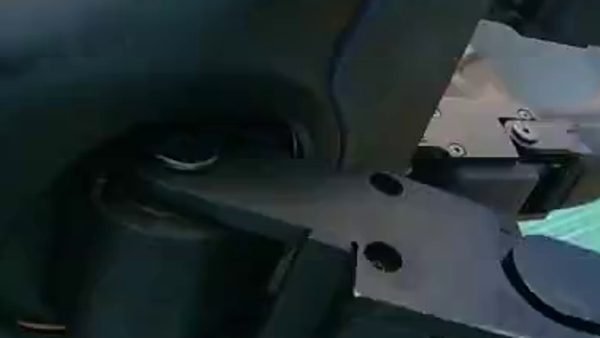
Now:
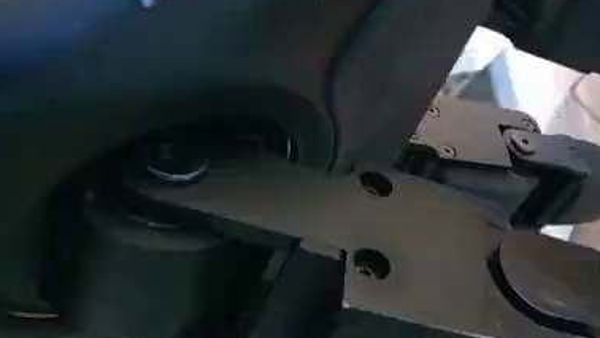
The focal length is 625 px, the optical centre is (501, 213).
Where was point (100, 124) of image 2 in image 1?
on the gripper
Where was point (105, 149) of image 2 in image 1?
on the gripper
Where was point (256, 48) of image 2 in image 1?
on the gripper
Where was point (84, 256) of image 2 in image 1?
on the gripper
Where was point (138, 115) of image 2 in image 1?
on the gripper
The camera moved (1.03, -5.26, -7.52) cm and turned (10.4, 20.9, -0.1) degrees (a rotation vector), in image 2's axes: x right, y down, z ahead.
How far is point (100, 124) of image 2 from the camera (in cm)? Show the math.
Same point in image 1: it moves with the camera, so can't triangulate
Depth by eye ≈ 5.3 cm
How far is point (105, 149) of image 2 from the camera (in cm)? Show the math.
Same point in image 1: it moves with the camera, so can't triangulate
Depth by eye ≈ 5.5 cm
